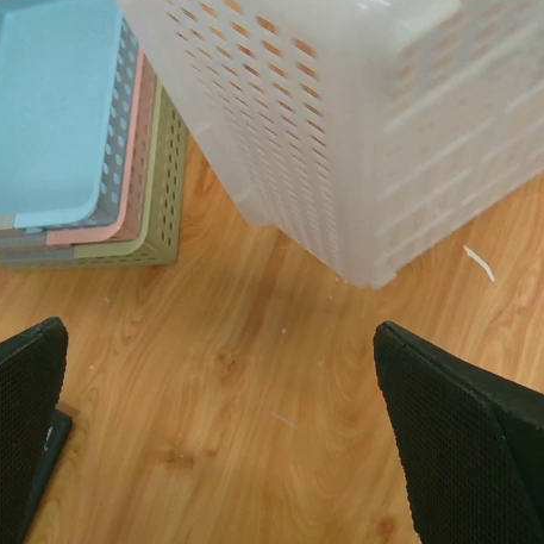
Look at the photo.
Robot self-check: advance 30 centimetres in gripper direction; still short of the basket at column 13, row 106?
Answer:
yes
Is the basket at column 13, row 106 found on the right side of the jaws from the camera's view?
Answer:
no
